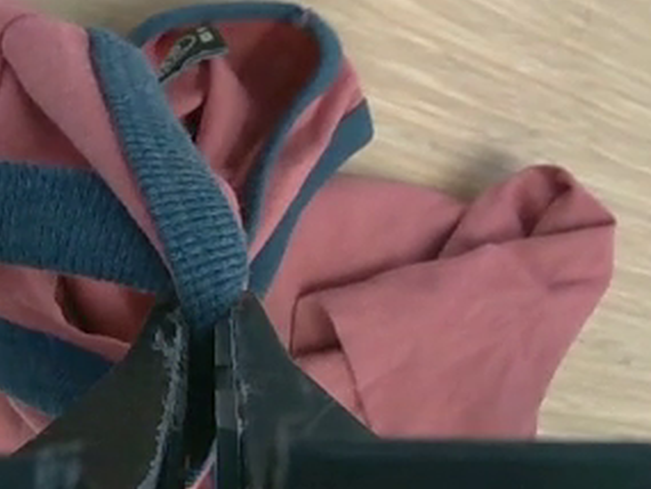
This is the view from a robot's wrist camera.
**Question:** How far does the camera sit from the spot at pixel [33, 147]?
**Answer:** ~16.0 centimeters.

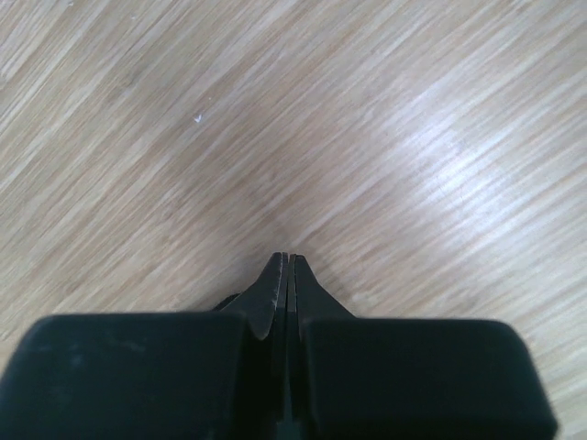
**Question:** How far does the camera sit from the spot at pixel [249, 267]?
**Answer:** ~16.8 centimeters.

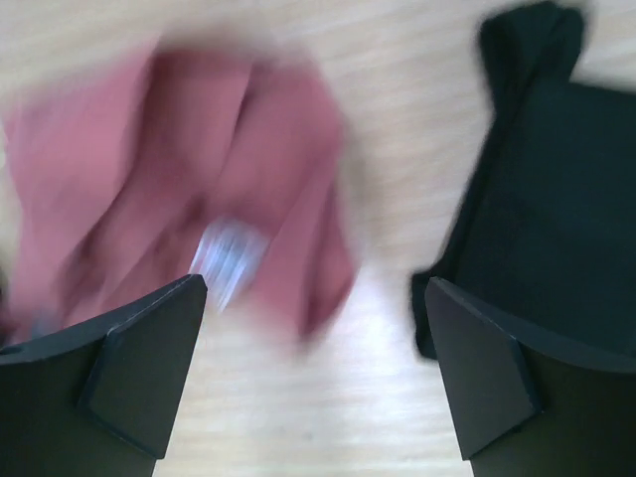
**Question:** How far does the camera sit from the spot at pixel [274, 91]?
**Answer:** ~28.3 centimeters.

